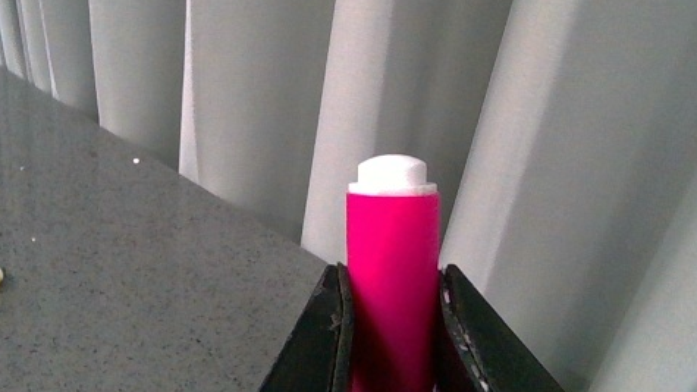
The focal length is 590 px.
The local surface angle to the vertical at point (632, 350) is 2 deg.
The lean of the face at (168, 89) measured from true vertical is 4 deg.
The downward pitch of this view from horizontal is 30 deg.
